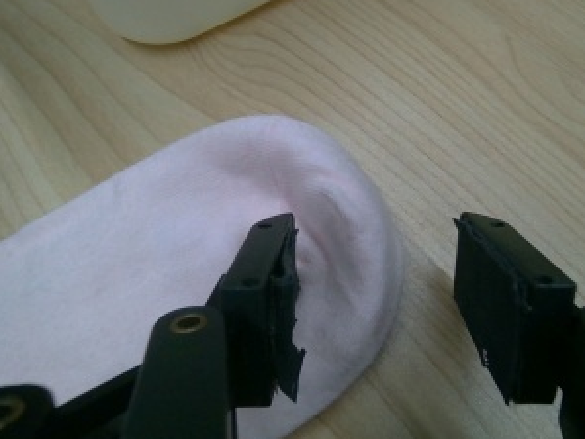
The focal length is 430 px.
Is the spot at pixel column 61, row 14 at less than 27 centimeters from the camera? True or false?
true
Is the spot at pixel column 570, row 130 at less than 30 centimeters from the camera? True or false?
true
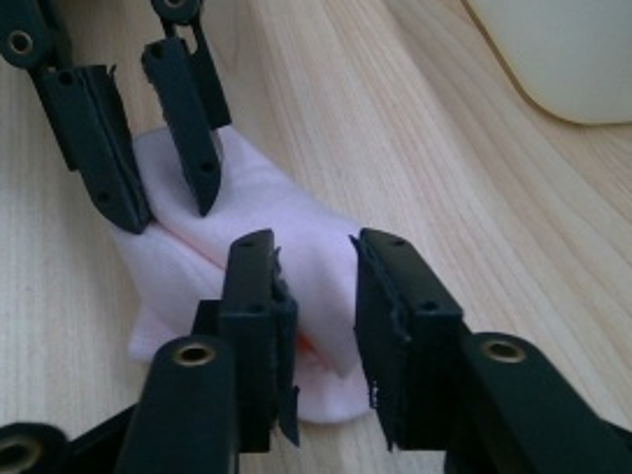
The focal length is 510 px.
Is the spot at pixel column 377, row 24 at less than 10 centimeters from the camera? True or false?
false
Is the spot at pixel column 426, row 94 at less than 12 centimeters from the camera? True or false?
false
